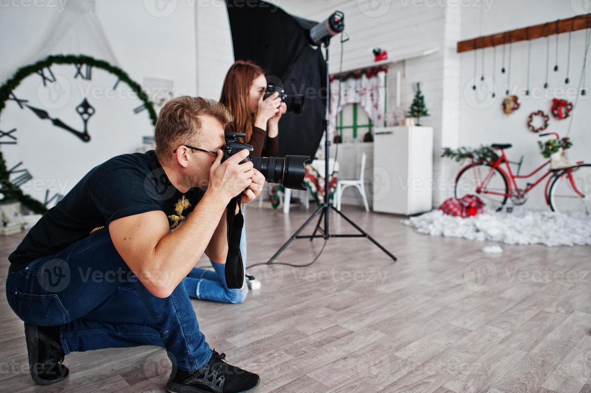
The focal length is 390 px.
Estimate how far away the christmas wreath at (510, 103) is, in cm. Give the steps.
Edge pixels: (510, 94), (510, 114)
Real size ≈ 20.1 cm
Apparent size = 114 − 94 = 20 px
Depth = focal length × real size / apparent size = 390 × 20.1 / 20 = 392.0 cm
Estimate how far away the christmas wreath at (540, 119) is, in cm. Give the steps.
Edge pixels: (526, 120), (549, 120)
Real size ≈ 22.4 cm
Apparent size = 549 − 526 = 23 px
Depth = focal length × real size / apparent size = 390 × 22.4 / 23 = 379.8 cm
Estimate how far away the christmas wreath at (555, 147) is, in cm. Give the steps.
Edge pixels: (540, 149), (572, 144)
Real size ≈ 29.3 cm
Apparent size = √((572 − 540)² + (149 − 144)²) = 32 px
Depth = focal length × real size / apparent size = 390 × 29.3 / 32 = 357.1 cm
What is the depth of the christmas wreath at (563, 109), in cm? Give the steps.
Edge pixels: (550, 108), (573, 108)
Real size ≈ 21.4 cm
Apparent size = 573 − 550 = 23 px
Depth = focal length × real size / apparent size = 390 × 21.4 / 23 = 362.9 cm
